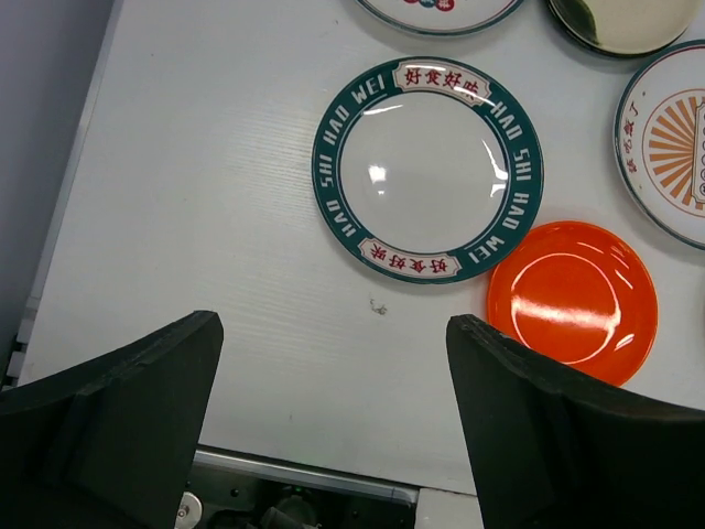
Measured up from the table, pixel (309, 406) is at 0.0 centimetres.
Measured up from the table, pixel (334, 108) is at 1.8 centimetres.
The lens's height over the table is 37.3 centimetres.
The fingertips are 22.3 centimetres off the table.
